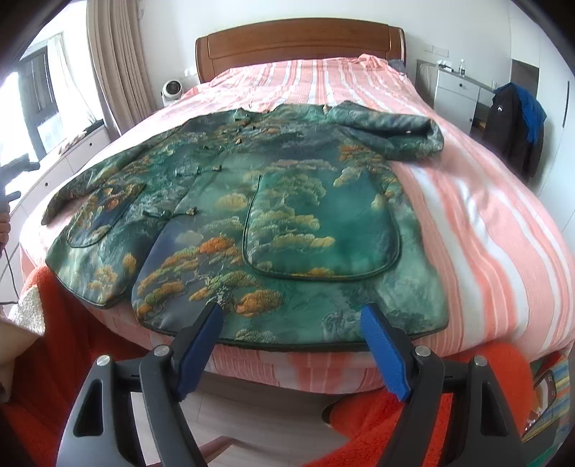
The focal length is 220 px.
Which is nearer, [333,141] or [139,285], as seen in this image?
[139,285]

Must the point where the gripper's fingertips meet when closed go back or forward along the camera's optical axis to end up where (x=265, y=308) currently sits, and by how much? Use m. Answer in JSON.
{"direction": "forward", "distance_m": 0.038}

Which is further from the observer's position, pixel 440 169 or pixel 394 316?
pixel 440 169

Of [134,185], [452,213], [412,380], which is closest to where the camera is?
[412,380]

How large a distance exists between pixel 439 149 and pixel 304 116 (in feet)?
1.092

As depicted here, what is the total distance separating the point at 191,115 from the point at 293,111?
0.480 m

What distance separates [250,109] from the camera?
68.0 cm

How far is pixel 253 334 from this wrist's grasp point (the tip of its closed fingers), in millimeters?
45

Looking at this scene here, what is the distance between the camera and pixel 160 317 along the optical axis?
0.172 meters

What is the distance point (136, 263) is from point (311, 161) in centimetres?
25.8

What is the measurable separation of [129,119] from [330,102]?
243.4cm

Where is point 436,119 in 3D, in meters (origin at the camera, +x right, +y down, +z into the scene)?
(0.482, -0.419, 0.517)

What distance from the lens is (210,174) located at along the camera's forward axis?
12.06 inches

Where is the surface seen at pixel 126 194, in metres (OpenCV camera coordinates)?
(-0.273, -0.092, 0.303)

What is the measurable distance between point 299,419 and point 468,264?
64.5 centimetres

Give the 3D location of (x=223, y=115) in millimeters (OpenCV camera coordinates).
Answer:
(-186, -388, 554)

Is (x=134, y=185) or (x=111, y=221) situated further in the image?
(x=134, y=185)

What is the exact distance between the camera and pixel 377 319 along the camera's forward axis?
0.311 ft

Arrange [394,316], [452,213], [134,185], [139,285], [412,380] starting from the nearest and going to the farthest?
[412,380], [394,316], [139,285], [452,213], [134,185]

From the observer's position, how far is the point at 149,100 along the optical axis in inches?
76.90

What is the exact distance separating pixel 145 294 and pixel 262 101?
2.901ft

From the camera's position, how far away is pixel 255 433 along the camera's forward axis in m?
0.520

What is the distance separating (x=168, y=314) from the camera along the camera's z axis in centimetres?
17.2

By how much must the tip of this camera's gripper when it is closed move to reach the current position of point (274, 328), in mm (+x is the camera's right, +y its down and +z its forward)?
(-11, 22, 28)

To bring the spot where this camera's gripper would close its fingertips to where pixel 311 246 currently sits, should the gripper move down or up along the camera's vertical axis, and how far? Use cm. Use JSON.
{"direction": "up", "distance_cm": 3.9}

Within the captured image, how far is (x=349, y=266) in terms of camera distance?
0.591 feet

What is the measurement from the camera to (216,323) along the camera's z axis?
0.335 feet
